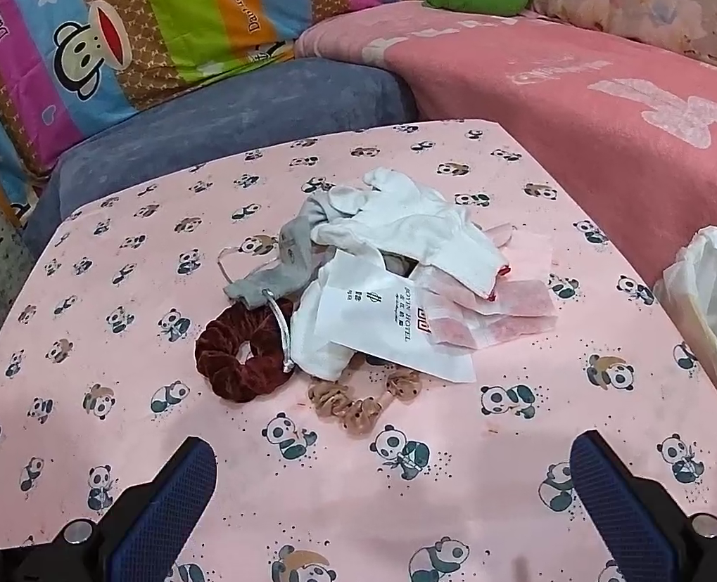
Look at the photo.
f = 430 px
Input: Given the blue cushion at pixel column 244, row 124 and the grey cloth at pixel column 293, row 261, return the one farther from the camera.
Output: blue cushion
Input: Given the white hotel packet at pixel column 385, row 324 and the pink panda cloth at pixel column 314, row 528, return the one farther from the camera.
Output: white hotel packet
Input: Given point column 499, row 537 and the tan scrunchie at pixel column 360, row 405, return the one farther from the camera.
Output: tan scrunchie at pixel column 360, row 405
